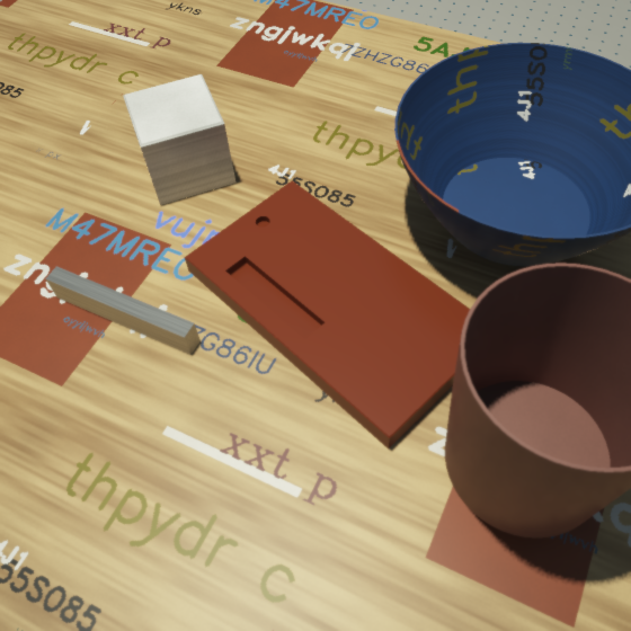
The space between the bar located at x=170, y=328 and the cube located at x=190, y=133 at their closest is 6.2 centimeters.
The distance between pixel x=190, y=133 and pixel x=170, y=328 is 9.8 centimeters.
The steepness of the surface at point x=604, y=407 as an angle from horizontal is 86 degrees.
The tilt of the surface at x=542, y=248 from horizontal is 68 degrees.
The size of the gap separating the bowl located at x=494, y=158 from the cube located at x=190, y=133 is 8.2 centimeters.
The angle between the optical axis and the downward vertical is 34 degrees.
